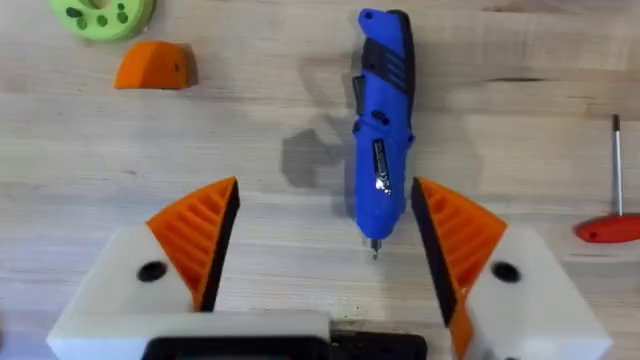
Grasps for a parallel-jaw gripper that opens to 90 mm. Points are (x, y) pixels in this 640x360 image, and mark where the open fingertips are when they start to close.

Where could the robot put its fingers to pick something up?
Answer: [[140, 21], [153, 112]]

